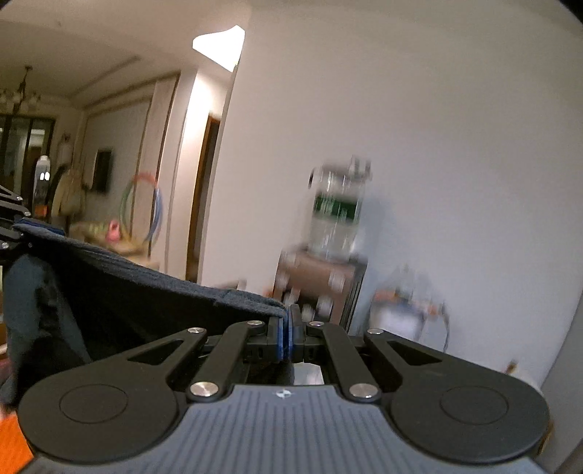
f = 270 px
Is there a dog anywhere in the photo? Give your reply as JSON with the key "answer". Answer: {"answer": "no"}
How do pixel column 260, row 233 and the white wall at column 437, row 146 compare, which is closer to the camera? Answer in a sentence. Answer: The closer one is the white wall at column 437, row 146.
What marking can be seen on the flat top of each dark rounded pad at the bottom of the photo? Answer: a circular outline
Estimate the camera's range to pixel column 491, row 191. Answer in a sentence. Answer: It's 772 millimetres away.
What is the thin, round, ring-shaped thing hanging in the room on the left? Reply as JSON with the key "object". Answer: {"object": "hoop"}
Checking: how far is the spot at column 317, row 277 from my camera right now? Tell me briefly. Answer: 869 millimetres or so.
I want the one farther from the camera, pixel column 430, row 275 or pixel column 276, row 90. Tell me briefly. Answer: Looks like pixel column 276, row 90.
